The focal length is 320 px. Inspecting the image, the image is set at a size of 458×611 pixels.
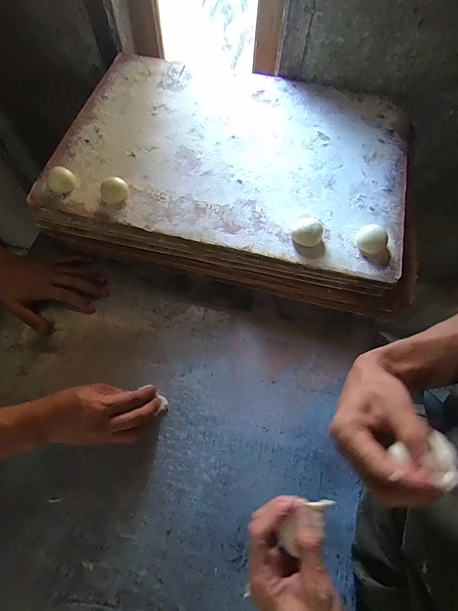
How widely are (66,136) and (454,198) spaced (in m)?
0.927

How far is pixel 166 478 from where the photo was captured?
44.0 centimetres

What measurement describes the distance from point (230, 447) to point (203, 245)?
0.302 m

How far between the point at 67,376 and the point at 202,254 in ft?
0.945

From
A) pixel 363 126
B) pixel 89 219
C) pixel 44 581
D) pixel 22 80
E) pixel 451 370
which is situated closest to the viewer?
pixel 451 370

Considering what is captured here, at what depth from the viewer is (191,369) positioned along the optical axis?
505 mm

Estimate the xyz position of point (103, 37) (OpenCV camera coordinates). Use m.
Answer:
(-0.278, -0.591, 0.703)

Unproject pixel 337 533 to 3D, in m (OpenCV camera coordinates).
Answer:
(0.139, 0.295, 0.422)

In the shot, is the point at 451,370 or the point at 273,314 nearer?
the point at 451,370

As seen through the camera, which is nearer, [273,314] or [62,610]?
[62,610]

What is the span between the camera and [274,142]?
596 mm

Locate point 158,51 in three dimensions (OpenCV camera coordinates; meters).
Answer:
(-0.169, -0.602, 0.760)

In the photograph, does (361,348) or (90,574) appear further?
(361,348)

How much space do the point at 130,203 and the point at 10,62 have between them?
64.9 cm

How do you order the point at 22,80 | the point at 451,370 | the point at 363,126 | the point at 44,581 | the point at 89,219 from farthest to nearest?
the point at 22,80 → the point at 363,126 → the point at 89,219 → the point at 44,581 → the point at 451,370

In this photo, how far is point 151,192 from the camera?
0.539 meters

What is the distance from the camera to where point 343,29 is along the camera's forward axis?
1.930ft

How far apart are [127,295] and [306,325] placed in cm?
31.4

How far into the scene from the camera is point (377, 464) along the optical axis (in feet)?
0.837

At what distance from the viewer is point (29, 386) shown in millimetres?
490

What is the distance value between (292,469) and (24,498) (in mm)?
364

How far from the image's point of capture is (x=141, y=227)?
511mm

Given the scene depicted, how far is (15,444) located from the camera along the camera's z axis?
0.390 metres
